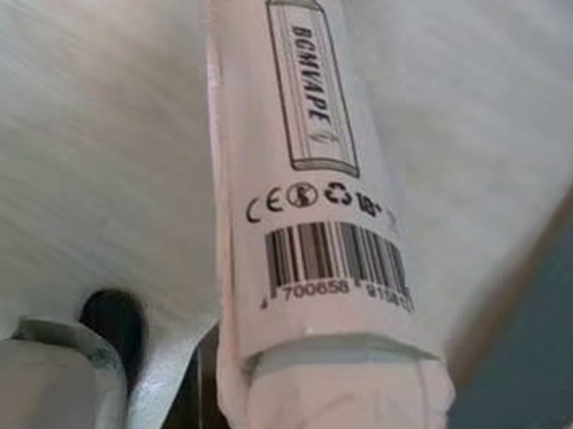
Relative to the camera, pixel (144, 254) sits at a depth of 621 mm.
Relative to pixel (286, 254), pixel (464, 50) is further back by 573 mm.
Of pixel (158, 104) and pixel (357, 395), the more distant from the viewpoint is pixel (158, 104).
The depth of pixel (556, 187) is 660 mm.
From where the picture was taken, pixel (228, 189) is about 95 mm away.
